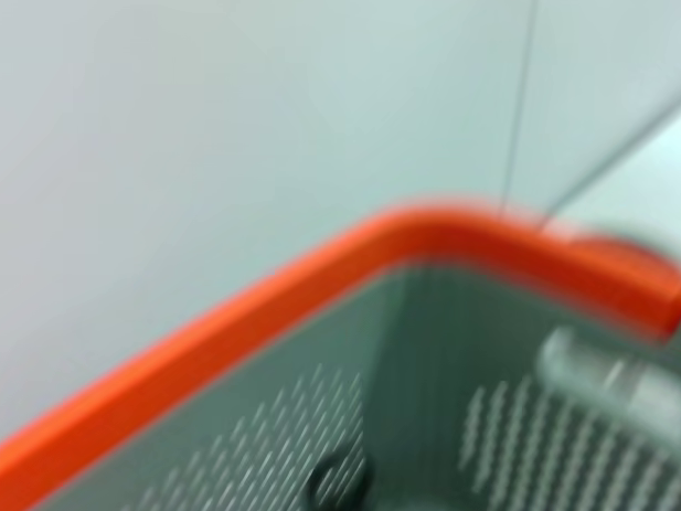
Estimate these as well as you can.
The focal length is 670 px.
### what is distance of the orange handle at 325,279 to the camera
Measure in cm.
26.7 cm

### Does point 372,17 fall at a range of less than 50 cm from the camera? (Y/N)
Y

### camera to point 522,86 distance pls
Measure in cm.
48.1 cm

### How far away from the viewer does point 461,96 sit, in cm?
43.1 cm

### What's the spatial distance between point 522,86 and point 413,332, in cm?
24.7 cm

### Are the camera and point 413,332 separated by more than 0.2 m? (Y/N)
Y

